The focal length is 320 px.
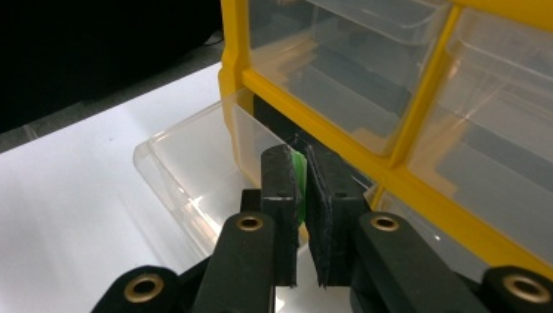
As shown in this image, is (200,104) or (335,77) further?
(200,104)

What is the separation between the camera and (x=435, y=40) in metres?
0.12

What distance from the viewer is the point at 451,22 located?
107 mm

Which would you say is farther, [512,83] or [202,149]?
[202,149]

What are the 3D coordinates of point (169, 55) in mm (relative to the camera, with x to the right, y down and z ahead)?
(-352, -333, 1049)

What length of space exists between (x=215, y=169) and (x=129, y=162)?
0.391 ft

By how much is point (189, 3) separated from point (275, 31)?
92.7 cm

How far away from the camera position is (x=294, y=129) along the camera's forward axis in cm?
22.1

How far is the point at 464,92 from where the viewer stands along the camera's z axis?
0.401ft

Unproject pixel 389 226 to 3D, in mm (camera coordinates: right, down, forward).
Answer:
(25, 15, 71)

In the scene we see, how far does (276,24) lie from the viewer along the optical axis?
0.605 ft

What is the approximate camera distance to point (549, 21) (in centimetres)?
8.8

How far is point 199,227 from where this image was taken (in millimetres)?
164

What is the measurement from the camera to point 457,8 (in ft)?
0.34

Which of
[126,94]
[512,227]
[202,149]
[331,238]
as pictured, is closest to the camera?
[331,238]

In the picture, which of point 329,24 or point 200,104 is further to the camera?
point 200,104

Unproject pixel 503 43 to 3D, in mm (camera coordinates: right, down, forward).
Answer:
(69, -34, 99)

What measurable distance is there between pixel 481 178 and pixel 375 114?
0.05 metres

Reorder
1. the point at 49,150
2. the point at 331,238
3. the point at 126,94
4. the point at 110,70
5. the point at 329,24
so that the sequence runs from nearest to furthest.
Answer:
1. the point at 331,238
2. the point at 329,24
3. the point at 49,150
4. the point at 110,70
5. the point at 126,94

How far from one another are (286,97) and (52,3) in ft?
2.60

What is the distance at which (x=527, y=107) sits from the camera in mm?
109

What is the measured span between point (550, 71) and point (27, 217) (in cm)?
36.4

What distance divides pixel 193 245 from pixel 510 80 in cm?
23.7
